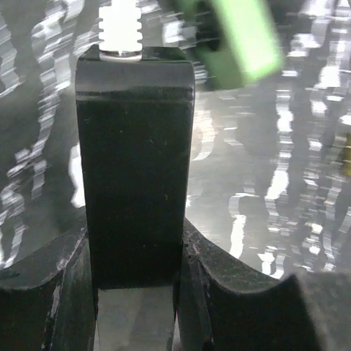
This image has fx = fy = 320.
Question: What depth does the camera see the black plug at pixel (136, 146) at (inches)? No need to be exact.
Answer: Somewhere near 3 in.

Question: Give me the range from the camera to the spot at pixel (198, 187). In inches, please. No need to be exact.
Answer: Somewhere near 11 in.

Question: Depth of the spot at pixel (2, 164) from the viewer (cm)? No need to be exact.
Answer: Roughly 21 cm.

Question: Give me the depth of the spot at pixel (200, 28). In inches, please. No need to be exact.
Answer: That's 9 in.

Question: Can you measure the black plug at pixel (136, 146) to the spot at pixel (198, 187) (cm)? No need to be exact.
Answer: Looks like 18 cm.

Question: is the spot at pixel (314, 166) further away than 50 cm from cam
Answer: no

